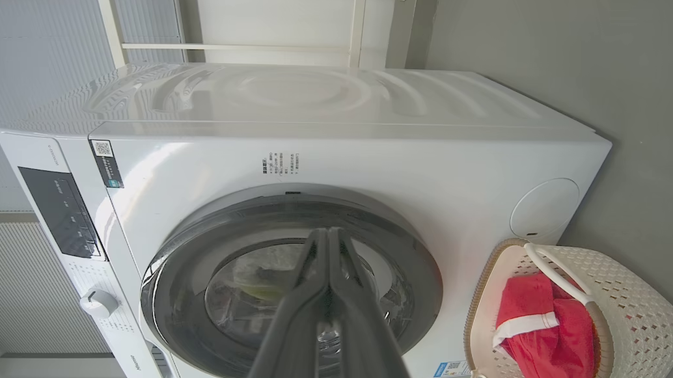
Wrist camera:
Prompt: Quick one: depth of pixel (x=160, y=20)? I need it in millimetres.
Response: Approximately 981 mm

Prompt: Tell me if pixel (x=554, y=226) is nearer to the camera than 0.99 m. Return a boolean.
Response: True

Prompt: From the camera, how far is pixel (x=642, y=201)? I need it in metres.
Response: Approximately 0.401 m

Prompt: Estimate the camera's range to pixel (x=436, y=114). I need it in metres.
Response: Approximately 0.473 m

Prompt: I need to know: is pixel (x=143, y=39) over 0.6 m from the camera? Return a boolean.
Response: True

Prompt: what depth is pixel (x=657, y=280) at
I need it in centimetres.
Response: Approximately 38.2 cm

